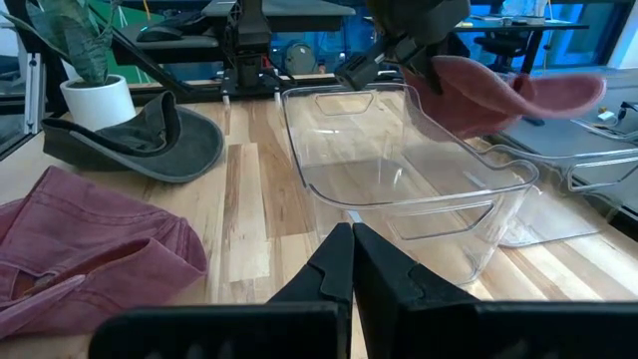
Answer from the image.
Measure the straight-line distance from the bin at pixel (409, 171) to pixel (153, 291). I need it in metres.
0.331 metres
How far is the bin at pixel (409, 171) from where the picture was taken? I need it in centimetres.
44.1 centimetres
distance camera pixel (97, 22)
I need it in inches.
19.9 inches
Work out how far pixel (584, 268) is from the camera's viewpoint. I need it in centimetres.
29.1 centimetres
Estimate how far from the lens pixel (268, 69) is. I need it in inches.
29.0 inches
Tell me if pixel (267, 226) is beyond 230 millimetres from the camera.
yes
